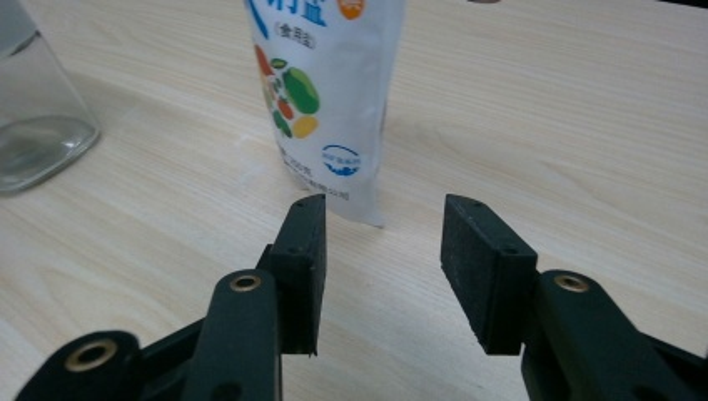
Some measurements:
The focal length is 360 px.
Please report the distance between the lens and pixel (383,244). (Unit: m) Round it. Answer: 0.18
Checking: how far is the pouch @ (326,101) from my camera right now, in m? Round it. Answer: 0.14
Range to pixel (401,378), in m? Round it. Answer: 0.14
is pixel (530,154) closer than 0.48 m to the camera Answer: yep
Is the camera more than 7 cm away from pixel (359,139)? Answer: yep
